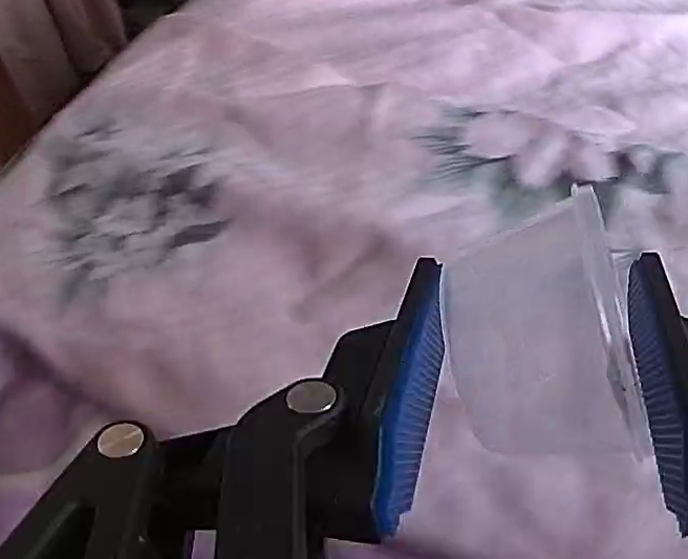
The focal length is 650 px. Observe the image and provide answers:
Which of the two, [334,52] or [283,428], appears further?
[334,52]

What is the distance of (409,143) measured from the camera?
10.58 inches

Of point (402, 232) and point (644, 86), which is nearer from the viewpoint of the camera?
point (402, 232)

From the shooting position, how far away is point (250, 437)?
0.260 feet

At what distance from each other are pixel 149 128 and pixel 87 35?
1.715m

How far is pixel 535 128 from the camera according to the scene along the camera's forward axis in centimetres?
26.7

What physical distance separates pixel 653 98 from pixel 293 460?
271 mm

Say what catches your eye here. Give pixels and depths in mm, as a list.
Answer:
- pink floral-clothed worktop [435, 29]: 316 mm

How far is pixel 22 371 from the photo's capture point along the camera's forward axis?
23.9cm

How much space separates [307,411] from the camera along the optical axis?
0.271 ft

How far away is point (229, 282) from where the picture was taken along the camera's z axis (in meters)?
0.242

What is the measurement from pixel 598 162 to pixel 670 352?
0.191 metres

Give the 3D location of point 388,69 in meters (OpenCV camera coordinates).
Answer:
(0.020, -0.100, 0.299)

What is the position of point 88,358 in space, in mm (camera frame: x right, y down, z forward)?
(-97, 34, 230)

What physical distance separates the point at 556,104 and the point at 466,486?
0.181 metres

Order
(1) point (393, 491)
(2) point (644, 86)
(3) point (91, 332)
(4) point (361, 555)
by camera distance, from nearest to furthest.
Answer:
(1) point (393, 491)
(4) point (361, 555)
(3) point (91, 332)
(2) point (644, 86)

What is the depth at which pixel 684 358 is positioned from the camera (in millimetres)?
80

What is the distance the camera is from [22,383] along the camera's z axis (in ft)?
0.776
